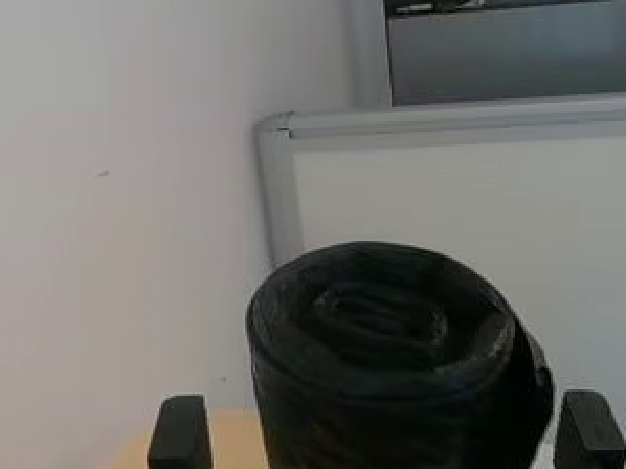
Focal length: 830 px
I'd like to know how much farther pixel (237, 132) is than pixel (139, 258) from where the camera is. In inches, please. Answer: 5 inches
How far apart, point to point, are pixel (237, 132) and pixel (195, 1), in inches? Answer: 5 inches
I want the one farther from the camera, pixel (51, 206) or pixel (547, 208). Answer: pixel (547, 208)
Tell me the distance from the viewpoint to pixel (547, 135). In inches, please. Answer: 28 inches
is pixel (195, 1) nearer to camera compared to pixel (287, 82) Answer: yep
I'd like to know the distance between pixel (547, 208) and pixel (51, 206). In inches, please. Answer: 17 inches
